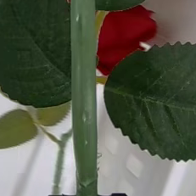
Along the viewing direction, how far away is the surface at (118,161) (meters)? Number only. 0.35
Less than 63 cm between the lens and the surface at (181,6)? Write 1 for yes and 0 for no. 1
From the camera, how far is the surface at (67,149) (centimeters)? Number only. 36
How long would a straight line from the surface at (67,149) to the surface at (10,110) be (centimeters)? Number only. 8
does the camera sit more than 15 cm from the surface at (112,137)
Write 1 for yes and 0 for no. 1
